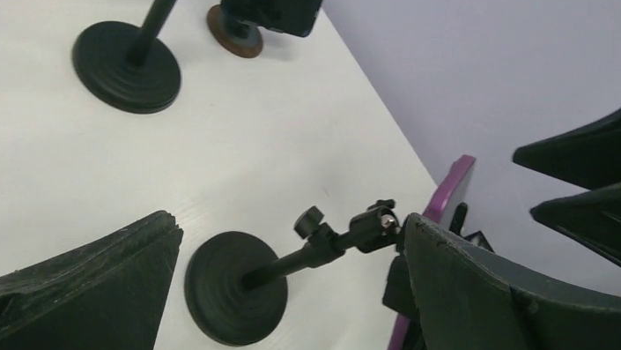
Camera distance of the phone stand @ [127, 67]?
0.402 meters
left shift needed to align gripper with the phone stand @ [127, 67]? True or false?
True
